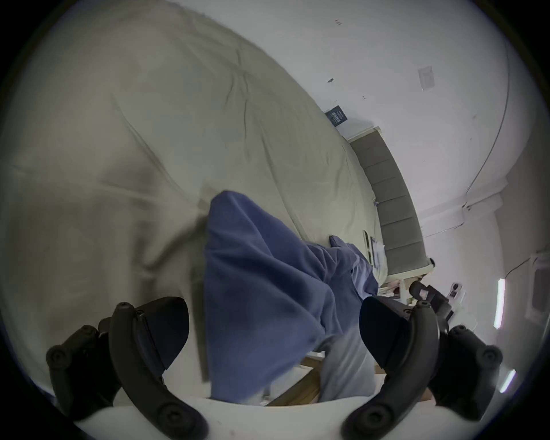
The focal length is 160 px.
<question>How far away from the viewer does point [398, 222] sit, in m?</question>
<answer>Around 0.868 metres.</answer>
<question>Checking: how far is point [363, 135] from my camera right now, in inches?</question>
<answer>Around 45.8 inches.</answer>
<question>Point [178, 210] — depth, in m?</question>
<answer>Around 0.096 metres.</answer>
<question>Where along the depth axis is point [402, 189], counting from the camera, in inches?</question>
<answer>Around 34.9 inches.</answer>
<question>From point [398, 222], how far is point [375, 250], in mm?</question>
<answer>Around 364 millimetres.</answer>
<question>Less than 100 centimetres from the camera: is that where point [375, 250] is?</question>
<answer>Yes.</answer>
